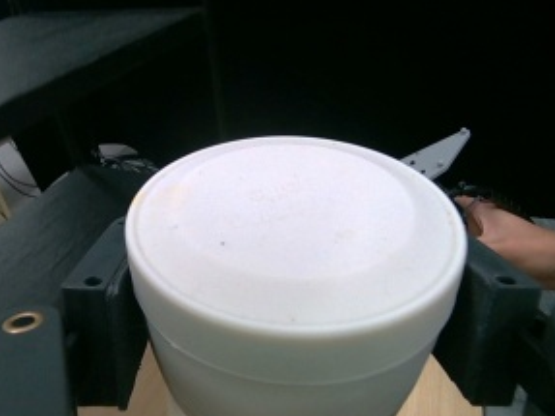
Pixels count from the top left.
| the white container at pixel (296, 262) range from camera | 0.065 meters. |
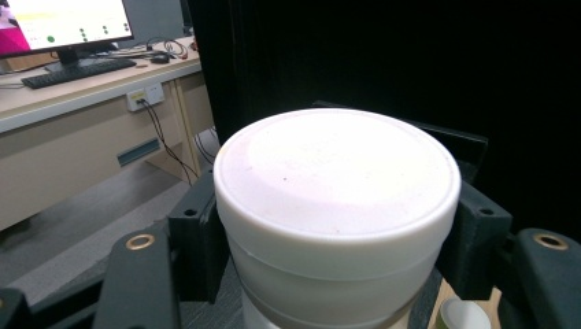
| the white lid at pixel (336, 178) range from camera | 0.070 meters. |
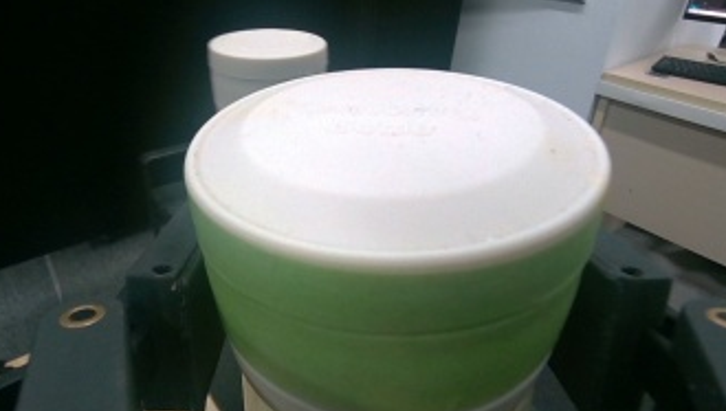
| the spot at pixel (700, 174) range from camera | 1.221 meters. |
